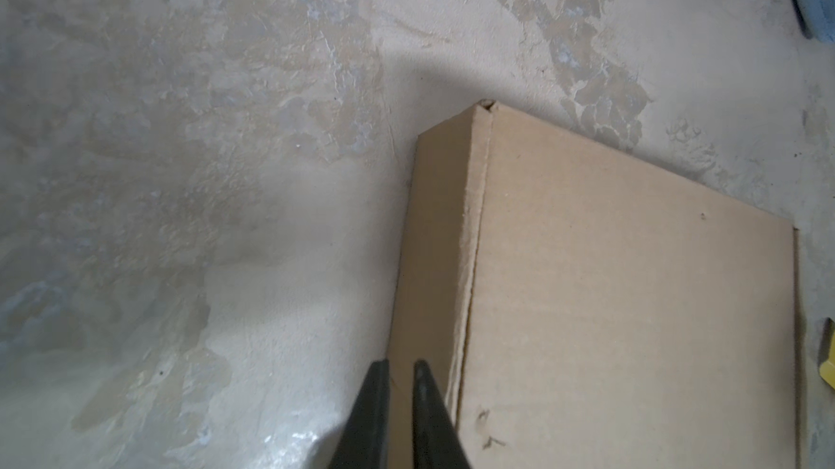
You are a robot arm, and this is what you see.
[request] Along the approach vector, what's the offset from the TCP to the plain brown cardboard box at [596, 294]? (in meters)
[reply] Estimated 0.045m.
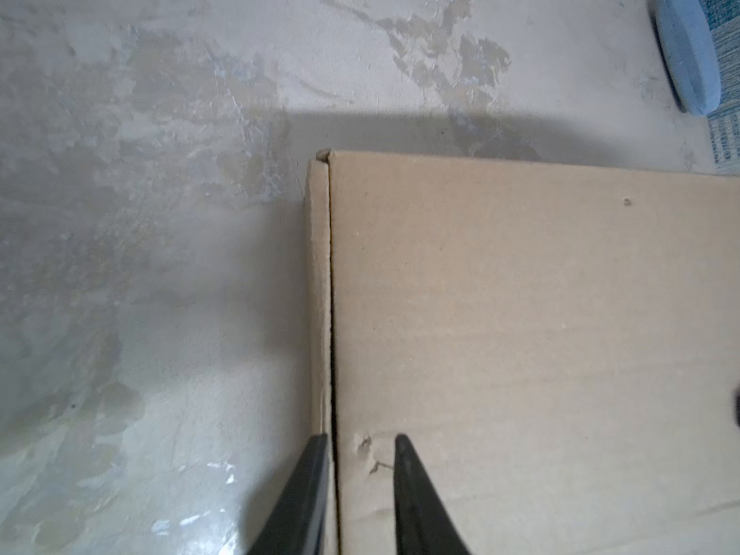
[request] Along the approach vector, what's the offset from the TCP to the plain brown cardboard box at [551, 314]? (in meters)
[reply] Estimated 0.072m.
